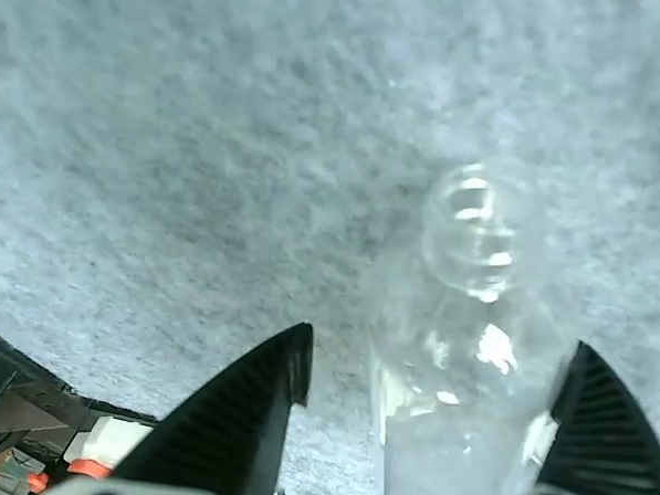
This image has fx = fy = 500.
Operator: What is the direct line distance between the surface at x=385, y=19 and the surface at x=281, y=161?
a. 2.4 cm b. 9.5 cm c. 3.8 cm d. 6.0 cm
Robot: c.
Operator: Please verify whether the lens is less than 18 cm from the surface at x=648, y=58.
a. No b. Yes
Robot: b.
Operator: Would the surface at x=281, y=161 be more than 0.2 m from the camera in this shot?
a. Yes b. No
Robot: b.
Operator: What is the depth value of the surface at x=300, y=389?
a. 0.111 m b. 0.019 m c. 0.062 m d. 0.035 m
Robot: a.
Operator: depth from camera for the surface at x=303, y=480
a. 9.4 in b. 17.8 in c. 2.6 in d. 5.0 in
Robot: a.
